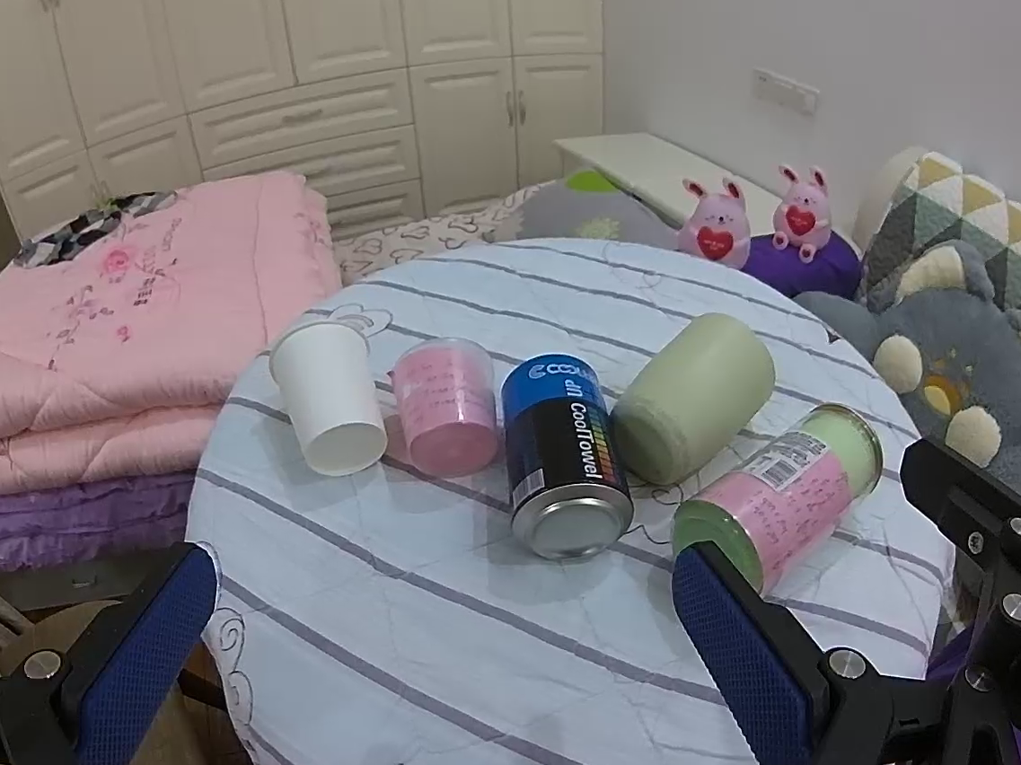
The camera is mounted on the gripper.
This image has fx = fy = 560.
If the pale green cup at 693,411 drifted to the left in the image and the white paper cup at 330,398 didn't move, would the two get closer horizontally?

yes

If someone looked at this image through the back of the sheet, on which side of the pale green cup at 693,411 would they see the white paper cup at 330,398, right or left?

right

